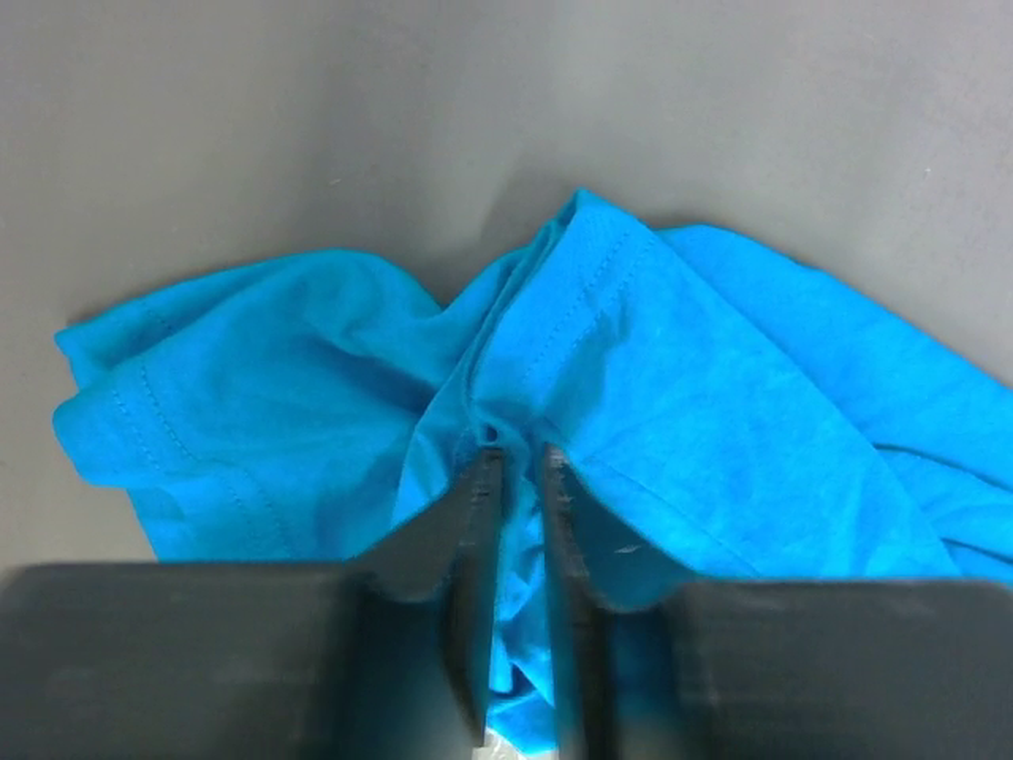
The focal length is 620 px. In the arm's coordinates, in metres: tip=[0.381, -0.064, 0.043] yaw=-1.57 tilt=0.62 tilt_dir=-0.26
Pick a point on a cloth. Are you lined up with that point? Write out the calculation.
Cloth: at (279, 407)
Going straight down, the gripper lands at: (518, 460)
Error right in the picture ≈ -0.054 m
Error up in the picture ≈ 0.016 m
Picture right, in the arm's axes = (cos(yaw), sin(yaw)) = (cos(-1.57), sin(-1.57)) = (0.001, -1.000)
Picture up, in the arm's axes = (-sin(yaw), cos(yaw)) = (1.000, 0.001)
Move = error right * picture right + error up * picture up = -0.054 * (0.001, -1.000) + 0.016 * (1.000, 0.001) = (0.016, 0.054) m
Target = tip + move = (0.381, -0.064) + (0.016, 0.054) = (0.397, -0.010) m
Distance to move = sqrt(0.016^2 + 0.054^2) = 0.056 m
Lined up (within 0.02 m)? 0.056 >= 0.02, so no
